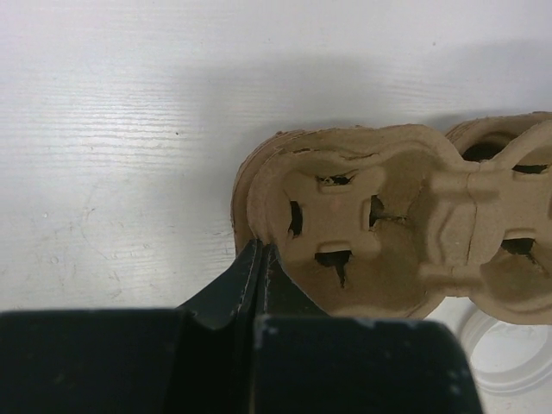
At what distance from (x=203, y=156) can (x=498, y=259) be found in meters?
0.187

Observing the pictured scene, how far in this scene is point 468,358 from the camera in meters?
0.280

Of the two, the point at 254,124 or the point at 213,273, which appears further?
the point at 213,273

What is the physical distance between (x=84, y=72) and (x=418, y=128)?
0.176 meters

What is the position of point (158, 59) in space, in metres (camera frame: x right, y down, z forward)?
(-0.065, -0.085, 0.190)

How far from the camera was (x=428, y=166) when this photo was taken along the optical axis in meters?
0.156

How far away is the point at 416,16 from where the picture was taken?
0.209 metres

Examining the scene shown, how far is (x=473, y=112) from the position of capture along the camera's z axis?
233 millimetres

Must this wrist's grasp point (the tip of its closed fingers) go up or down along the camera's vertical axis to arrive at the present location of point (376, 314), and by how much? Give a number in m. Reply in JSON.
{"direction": "down", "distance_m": 0.035}

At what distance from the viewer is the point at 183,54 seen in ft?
0.628

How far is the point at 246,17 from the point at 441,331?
0.204 m

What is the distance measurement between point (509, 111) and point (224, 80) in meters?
0.200

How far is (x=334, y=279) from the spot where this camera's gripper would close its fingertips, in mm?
57

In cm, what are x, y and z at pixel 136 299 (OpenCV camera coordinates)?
(-9.2, 5.9, 22.5)

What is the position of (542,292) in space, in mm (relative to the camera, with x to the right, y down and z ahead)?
(142, 43, 177)

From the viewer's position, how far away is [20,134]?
0.614 ft

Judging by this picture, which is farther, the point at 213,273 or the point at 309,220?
the point at 213,273

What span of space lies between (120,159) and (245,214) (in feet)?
0.316

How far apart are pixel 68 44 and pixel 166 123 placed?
0.063m

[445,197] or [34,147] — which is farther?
[34,147]

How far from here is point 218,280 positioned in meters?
0.098

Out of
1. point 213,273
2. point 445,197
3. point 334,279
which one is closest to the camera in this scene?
point 445,197

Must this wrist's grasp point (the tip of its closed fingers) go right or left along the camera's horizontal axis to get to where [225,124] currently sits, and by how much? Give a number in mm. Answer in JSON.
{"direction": "left", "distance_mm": 25}

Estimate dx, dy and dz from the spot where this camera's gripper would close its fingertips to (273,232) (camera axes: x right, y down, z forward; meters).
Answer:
(0.005, -0.008, -0.002)

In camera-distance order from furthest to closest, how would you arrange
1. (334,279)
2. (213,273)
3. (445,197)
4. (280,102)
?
1. (213,273)
2. (280,102)
3. (334,279)
4. (445,197)

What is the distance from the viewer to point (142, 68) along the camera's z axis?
0.189 metres

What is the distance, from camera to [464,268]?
0.166 metres
